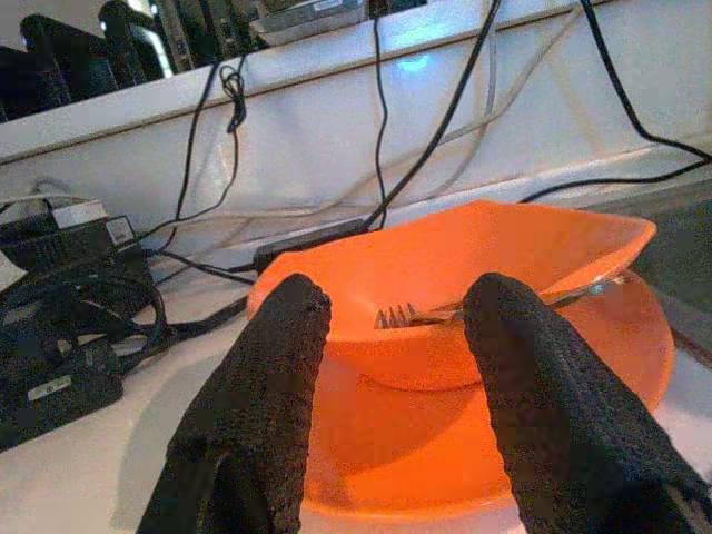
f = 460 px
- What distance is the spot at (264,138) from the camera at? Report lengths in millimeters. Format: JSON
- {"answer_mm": 515}
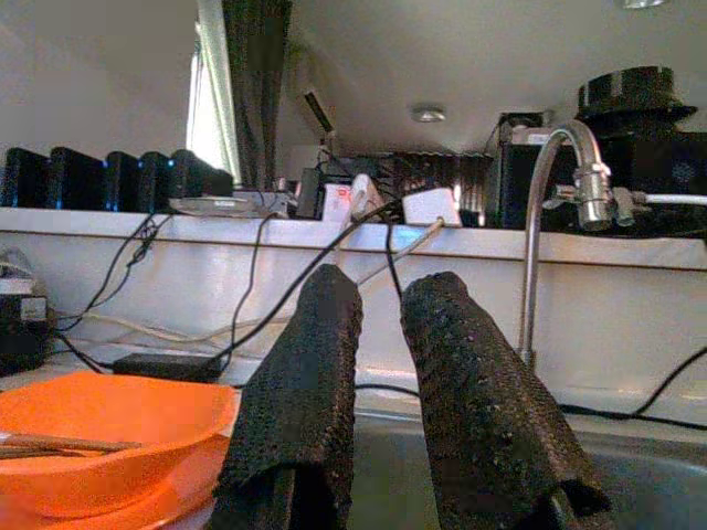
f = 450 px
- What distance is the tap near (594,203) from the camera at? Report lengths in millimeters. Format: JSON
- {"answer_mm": 337}
